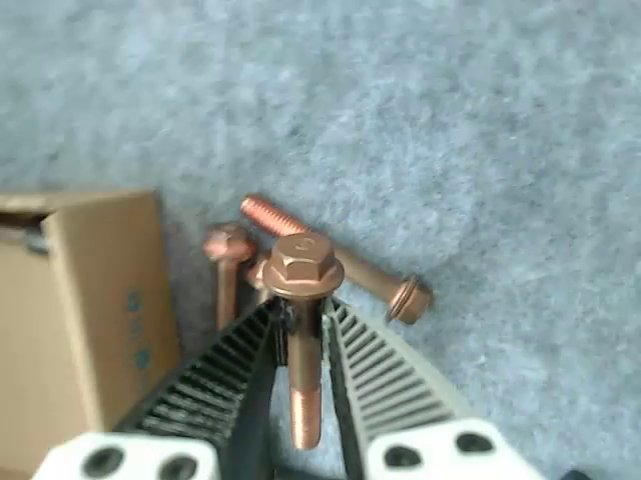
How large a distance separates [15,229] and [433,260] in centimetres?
16.1

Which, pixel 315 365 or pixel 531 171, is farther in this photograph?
pixel 531 171

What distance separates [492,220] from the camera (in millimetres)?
154

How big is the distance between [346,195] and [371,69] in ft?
0.14

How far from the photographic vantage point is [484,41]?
140 millimetres

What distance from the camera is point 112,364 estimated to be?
153 mm

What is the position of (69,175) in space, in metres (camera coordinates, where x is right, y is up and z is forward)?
(-0.102, 0.026, 0.184)

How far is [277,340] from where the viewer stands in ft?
0.38

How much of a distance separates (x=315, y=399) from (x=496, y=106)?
0.11m

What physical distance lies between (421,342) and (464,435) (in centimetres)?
9.7

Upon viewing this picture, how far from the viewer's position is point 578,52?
135 mm

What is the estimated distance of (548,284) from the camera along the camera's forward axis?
0.512ft

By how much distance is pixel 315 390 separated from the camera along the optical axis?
0.13 meters

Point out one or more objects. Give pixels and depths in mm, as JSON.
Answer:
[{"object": "copper bolt", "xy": [302, 268], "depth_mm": 111}, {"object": "cardboard box", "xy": [95, 309], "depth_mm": 145}]

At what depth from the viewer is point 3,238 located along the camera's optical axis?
0.591 feet

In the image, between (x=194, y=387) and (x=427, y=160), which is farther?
(x=427, y=160)

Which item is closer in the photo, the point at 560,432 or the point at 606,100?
the point at 606,100

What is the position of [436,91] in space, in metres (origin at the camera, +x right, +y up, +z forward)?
(0.037, 0.048, 0.147)
